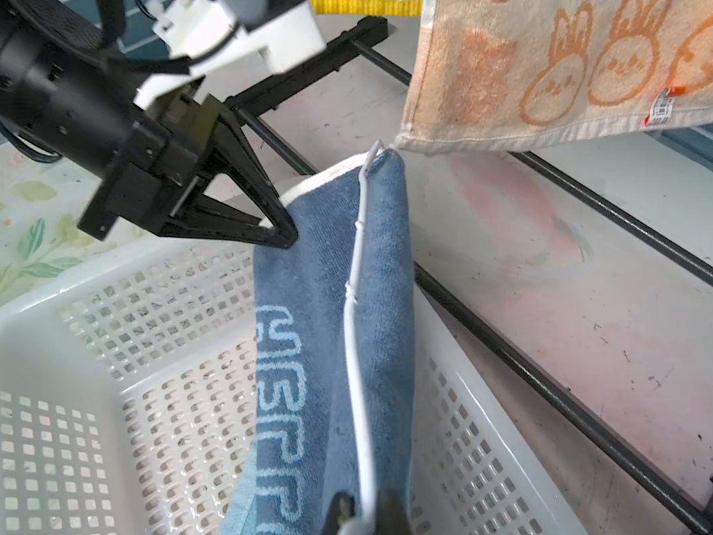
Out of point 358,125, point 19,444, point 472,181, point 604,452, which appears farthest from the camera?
point 358,125

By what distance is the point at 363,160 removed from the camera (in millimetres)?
273

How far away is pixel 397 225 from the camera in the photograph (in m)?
0.24

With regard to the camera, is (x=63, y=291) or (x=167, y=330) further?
(x=167, y=330)

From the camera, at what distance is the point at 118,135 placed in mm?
208

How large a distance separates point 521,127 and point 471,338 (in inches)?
6.77

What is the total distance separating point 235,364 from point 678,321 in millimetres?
377

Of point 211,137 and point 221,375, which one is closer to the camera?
point 211,137

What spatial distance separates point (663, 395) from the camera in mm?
352

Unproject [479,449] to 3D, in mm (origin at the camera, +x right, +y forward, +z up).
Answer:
(70, 260, -97)

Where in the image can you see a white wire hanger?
(352,340)

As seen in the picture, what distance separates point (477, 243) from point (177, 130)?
303 mm

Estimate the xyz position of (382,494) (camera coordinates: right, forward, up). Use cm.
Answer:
(0.5, 9.2, -4.2)

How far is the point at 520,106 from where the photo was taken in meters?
0.27

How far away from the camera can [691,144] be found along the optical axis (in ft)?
1.66

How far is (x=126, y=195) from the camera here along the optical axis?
21.0cm

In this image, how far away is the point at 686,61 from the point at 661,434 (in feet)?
0.80

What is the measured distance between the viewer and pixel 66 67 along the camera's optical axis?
198 mm
